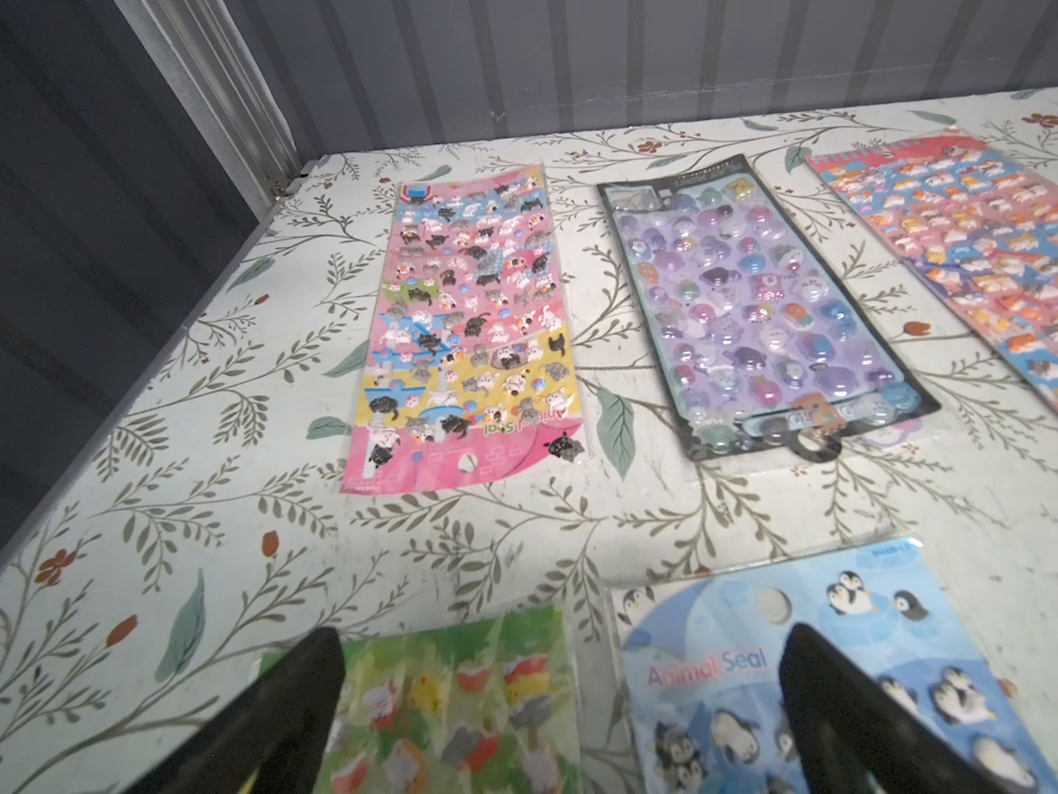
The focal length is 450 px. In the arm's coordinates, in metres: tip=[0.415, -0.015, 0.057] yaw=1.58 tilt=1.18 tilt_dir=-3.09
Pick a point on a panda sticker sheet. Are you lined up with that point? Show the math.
Panda sticker sheet: at (469, 409)
Spot straight below the gripper: (576, 688)
Offset right in the image ≈ -0.043 m
Offset up in the image ≈ 0.097 m
Image right, in the arm's axes = (cos(yaw), sin(yaw)) = (cos(1.58), sin(1.58)) = (-0.009, 1.000)
Image up, in the arm's axes = (-sin(yaw), cos(yaw)) = (-1.000, -0.009)
Move = offset right × image right + offset up × image up = -0.043 × (-0.009, 1.000) + 0.097 × (-1.000, -0.009) = (-0.097, -0.044) m
Goal = tip + move = (0.415, -0.015) + (-0.097, -0.044) = (0.318, -0.059) m
Distance to move = √((-0.097)² + (-0.044)²) = 0.107 m
Lined up (within 0.02 m)? 0.107 ≥ 0.02, so no
